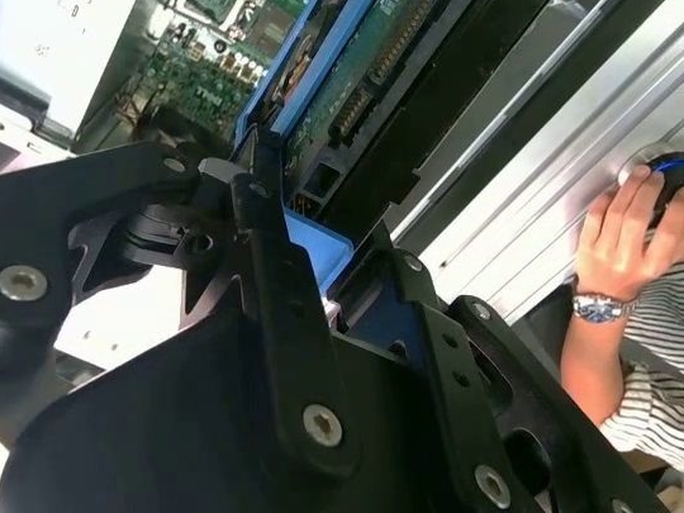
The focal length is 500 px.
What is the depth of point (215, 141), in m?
0.444
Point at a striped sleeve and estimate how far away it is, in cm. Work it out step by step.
Position in the image: (646, 423)
Edge pixels: (641, 449), (667, 375)
Apparent size = sqrt((667 - 641)**2 + (449 - 375)**2) = 78 px
Physical size ~ 10.7 cm
Depth = focal length * physical size / apparent size = 500 * 10.7 / 78 = 68.6 cm
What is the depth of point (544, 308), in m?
0.679
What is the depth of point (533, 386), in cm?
10.3
